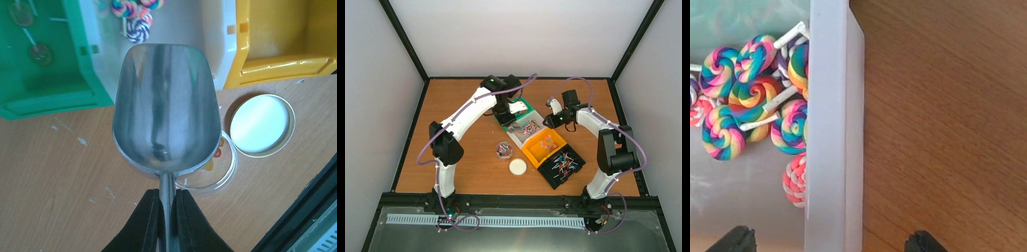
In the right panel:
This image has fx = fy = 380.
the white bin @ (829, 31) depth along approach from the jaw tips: 3.3 centimeters.
